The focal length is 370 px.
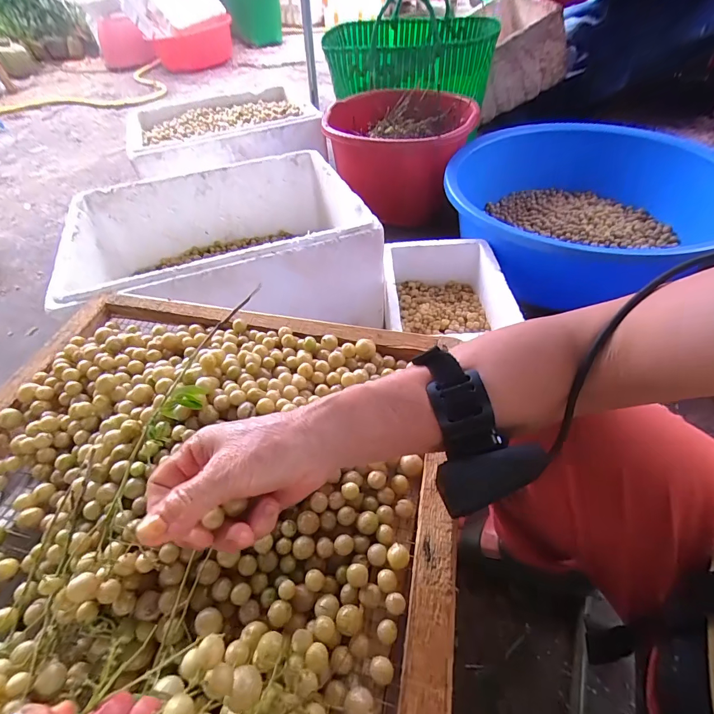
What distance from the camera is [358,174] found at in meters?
1.261

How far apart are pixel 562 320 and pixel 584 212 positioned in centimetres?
114.5

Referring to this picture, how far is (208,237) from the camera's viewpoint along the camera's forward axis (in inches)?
41.71

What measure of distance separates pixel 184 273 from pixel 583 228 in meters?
1.091

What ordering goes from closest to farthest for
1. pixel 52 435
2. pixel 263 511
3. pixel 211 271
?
pixel 263 511 < pixel 52 435 < pixel 211 271

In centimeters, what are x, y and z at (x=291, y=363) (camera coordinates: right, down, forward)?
(-7.0, 0.7, 39.8)

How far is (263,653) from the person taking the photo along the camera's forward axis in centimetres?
22.0

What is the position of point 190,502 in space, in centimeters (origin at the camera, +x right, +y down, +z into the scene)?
(-9.0, 7.8, 20.1)

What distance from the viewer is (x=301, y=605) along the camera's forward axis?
10.79 inches

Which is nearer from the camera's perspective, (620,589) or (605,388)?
(605,388)

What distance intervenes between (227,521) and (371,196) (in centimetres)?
133.4

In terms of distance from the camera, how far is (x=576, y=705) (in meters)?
0.482

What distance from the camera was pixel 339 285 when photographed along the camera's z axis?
30.49 inches

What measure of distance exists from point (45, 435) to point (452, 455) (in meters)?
0.384

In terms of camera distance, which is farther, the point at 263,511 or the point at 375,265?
the point at 375,265

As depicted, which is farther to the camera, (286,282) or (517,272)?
(517,272)

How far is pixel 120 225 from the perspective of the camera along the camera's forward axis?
94.9 centimetres

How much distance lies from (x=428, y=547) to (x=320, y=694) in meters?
0.113

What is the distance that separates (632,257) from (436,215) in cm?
89.2

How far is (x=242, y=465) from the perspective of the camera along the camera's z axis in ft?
0.697

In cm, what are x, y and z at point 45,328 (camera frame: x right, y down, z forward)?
(-86.4, -8.0, 102.9)

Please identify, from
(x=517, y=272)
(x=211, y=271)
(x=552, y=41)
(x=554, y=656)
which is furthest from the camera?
(x=552, y=41)

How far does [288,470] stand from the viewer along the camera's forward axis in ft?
0.750
